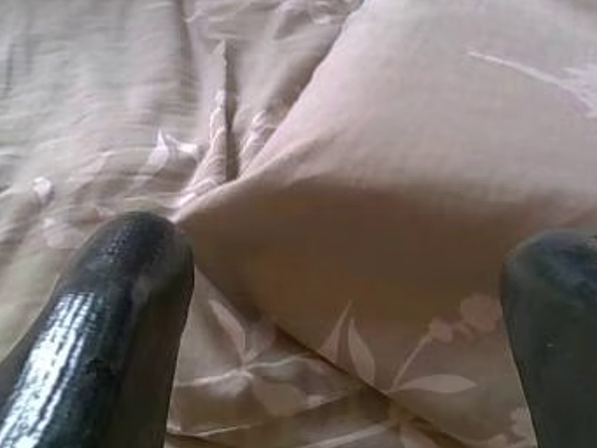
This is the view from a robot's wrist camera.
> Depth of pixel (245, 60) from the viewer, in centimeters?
52.1 centimeters
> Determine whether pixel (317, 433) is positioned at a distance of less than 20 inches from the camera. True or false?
True
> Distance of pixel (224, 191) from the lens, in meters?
0.319 meters
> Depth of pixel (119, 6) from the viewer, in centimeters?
57.0 centimeters
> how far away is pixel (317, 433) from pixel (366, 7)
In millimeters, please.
242 millimeters
